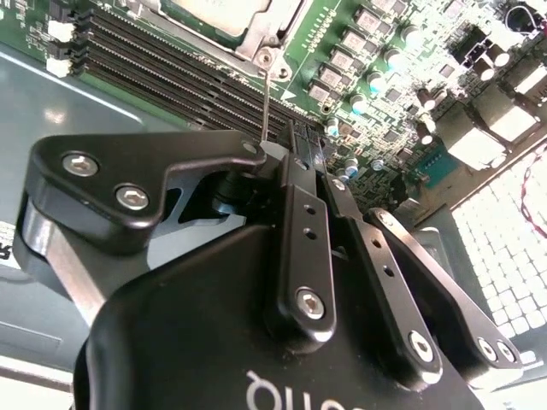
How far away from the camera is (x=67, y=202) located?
0.068m

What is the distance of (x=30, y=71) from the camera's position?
190 millimetres

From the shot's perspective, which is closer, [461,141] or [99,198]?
[99,198]

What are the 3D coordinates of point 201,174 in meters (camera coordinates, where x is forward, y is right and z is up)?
(0.101, -0.021, 0.009)

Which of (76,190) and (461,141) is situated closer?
(76,190)

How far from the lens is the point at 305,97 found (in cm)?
19.5

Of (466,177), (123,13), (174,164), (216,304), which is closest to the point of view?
(216,304)

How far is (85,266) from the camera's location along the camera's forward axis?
0.068 meters

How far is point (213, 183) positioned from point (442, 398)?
8.6 centimetres

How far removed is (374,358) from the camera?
0.074 metres

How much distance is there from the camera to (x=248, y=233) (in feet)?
0.297

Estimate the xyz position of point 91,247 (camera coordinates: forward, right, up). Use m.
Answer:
(0.072, -0.038, -0.009)

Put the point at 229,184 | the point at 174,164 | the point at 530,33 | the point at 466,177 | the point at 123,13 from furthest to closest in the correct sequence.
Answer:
the point at 466,177
the point at 123,13
the point at 530,33
the point at 229,184
the point at 174,164

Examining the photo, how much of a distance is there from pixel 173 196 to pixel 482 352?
9.3 cm

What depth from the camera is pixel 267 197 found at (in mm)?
122

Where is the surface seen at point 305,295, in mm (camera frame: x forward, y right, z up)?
(70, 7, -19)

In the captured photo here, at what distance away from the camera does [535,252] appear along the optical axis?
0.141 meters

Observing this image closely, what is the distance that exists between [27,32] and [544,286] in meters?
0.278

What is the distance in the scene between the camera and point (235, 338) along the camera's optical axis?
63mm

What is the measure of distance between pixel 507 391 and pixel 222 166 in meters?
0.125

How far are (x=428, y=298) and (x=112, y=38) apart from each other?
19.2 cm

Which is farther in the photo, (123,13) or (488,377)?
(123,13)

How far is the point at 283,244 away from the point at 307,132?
0.098 metres
